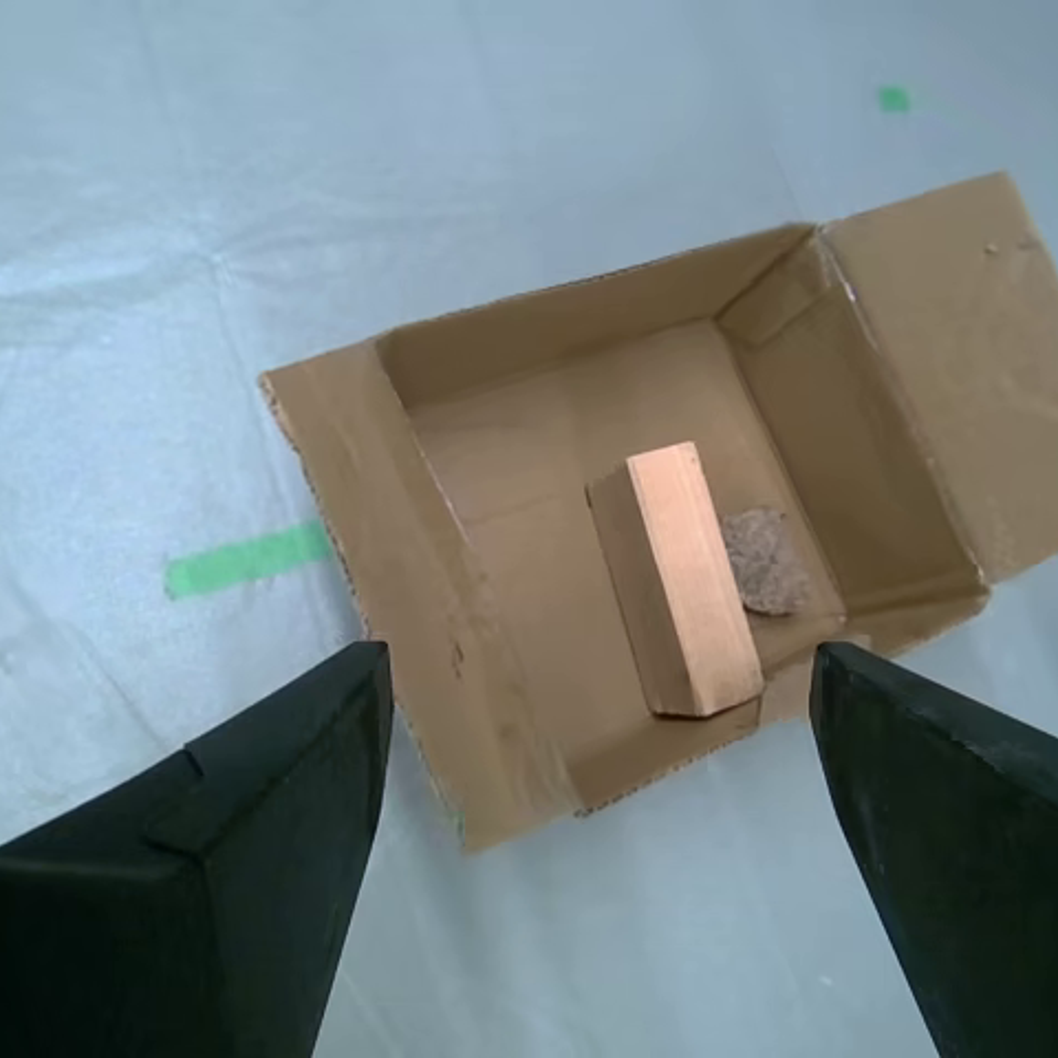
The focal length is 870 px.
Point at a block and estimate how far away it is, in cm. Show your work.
Pixel: (655, 516)
Opposite edges: (637, 455), (712, 713)
Span in pixels = √((712 − 637)² + (713 − 455)²) = 269 px
Actual span ≈ 12.1 cm
Distance from the camera = focal length × actual span ÷ span in pixels = 870 × 12.1 ÷ 269 = 39.1 cm
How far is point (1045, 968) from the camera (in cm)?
6.5
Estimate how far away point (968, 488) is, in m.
0.393
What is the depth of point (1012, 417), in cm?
37.6
